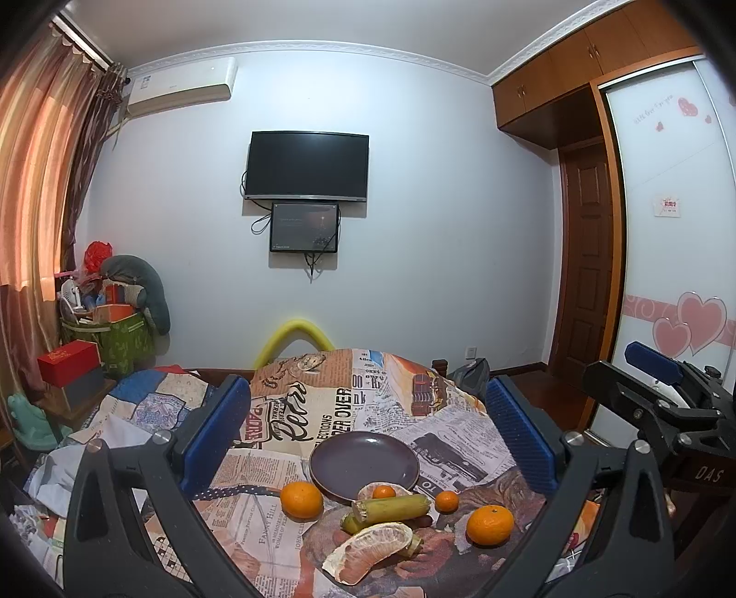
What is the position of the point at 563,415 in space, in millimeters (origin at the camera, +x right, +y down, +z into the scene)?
(1342, 818, 1492)

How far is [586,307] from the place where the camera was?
69.18 inches

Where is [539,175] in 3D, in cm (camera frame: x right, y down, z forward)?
(147.9, -104.8, 196.7)

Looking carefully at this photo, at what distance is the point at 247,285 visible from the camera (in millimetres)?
1602

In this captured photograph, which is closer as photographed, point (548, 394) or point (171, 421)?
point (171, 421)

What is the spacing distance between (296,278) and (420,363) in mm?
1028

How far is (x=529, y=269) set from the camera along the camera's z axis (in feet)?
6.751

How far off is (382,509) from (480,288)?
1893mm

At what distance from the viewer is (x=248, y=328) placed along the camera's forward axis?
1.635 m

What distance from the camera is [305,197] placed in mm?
1530

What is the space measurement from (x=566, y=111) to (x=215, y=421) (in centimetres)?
218.2

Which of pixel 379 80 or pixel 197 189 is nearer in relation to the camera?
pixel 197 189

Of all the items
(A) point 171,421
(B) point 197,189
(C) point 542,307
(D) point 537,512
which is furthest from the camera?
(C) point 542,307

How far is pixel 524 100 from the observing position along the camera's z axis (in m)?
1.433

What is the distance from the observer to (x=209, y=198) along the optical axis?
147.0 cm

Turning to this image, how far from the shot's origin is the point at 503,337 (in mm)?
2097

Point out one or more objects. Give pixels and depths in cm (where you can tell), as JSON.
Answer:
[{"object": "large tangerine", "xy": [301, 501], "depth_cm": 31.0}, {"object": "part-peeled citrus", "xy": [366, 557]}, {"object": "cloth-covered counter", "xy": [294, 405], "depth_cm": 67.8}, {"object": "empty dark plate", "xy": [363, 464], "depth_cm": 45.3}]

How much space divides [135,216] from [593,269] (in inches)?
131.18
